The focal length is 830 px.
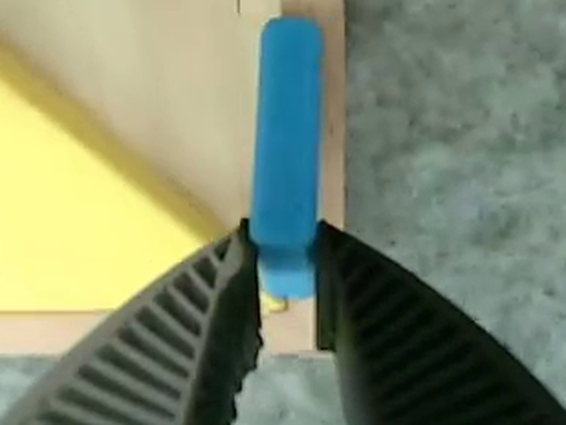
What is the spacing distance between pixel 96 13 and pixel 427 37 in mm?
54

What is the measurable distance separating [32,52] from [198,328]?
0.061m

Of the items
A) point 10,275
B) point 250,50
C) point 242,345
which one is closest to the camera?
point 242,345

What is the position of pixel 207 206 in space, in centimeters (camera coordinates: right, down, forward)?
(-1.3, -0.1, 15.0)

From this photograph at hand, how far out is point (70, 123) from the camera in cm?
14.1

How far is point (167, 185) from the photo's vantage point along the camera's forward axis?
14.8cm

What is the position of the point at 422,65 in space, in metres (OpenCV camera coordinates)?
(0.024, -0.025, 0.137)

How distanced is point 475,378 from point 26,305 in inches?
3.72

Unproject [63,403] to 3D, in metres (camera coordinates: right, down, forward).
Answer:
(-0.023, 0.020, 0.093)

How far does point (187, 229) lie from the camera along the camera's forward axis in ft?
0.486

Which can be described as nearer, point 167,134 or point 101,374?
point 101,374

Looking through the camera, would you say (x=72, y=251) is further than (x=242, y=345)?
Yes

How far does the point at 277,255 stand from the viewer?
121 mm

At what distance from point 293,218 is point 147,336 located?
2.8 centimetres

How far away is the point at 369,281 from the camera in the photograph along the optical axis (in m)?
0.111

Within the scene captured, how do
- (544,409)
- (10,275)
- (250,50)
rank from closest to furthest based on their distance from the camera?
(544,409) → (250,50) → (10,275)

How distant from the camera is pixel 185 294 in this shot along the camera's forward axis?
111 millimetres

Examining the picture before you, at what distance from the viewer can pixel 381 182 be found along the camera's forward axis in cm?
14.9

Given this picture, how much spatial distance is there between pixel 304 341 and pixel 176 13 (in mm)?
66

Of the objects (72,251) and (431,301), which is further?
(72,251)

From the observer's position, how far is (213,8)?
0.434ft

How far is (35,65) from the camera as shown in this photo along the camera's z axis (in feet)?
0.457

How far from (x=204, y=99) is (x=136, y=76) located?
0.012 m
